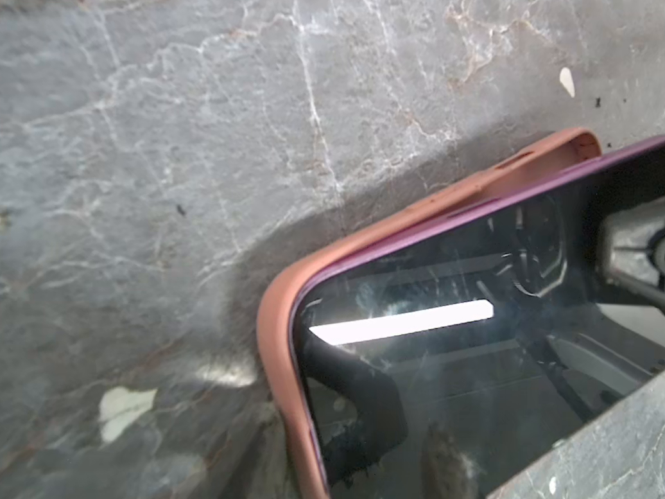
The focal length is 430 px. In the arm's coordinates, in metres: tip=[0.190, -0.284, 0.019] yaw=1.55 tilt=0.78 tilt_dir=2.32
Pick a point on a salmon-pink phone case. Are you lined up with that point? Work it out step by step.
Salmon-pink phone case: at (282, 294)
Spot straight below the gripper: (338, 438)
Gap right in the image ≈ -0.013 m
Gap up in the image ≈ 0.031 m
Image right, in the arm's axes = (cos(yaw), sin(yaw)) = (cos(1.55), sin(1.55)) = (0.021, 1.000)
Image up, in the arm's axes = (-sin(yaw), cos(yaw)) = (-1.000, 0.021)
Move = gap right · image right + gap up · image up = -0.013 · (0.021, 1.000) + 0.031 · (-1.000, 0.021) = (-0.031, -0.012) m
Goal = tip + move = (0.190, -0.284) + (-0.031, -0.012) = (0.159, -0.296) m
Length of the move = √((-0.031)² + (-0.012)²) = 0.033 m
Lined up (within 0.02 m)? 0.033 ≥ 0.02, so no
